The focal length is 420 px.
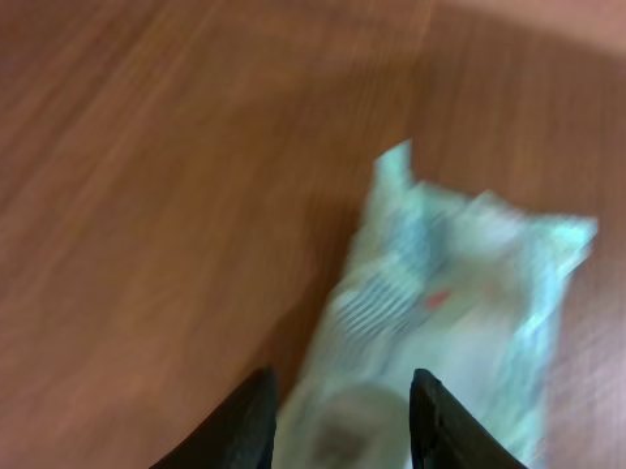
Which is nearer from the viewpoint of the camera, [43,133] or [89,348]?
[89,348]

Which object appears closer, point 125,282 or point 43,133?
point 125,282

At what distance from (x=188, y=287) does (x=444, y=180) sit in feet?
0.36

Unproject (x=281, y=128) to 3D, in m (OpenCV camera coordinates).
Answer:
(-0.013, -0.046, 0.183)

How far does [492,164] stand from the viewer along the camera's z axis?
0.601ft

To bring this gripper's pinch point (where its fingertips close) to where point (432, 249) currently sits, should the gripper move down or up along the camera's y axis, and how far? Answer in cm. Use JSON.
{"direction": "up", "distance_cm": 2.9}

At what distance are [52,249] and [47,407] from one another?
5.2cm

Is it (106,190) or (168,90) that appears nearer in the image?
(106,190)

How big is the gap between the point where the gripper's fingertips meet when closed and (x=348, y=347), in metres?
0.04

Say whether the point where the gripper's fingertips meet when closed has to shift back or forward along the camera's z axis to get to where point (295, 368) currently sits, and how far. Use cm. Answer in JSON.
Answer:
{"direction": "forward", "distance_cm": 4.5}

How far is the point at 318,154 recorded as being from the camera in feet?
0.58

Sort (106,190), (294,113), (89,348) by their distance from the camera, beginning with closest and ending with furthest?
(89,348)
(106,190)
(294,113)

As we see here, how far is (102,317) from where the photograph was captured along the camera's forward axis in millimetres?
143

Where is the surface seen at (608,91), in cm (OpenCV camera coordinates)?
(15.7, -7.6, 21.1)

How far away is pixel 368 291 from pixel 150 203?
0.09 m

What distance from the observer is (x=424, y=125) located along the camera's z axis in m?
0.19

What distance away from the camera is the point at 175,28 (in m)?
0.20

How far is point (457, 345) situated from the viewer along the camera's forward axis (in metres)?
0.13

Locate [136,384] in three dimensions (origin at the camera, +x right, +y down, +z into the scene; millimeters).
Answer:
(-54, 47, 135)

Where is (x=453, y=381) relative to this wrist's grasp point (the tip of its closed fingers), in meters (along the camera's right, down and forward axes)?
(0.037, 0.011, 0.033)

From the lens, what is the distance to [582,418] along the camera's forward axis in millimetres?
138

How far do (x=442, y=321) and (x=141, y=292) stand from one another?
0.10 m

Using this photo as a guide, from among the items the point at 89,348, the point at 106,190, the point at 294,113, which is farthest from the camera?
the point at 294,113

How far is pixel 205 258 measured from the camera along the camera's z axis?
0.506 ft

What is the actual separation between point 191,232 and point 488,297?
10.8cm

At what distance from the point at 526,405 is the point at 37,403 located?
0.501ft

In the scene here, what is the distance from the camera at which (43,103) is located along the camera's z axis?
17.9 centimetres
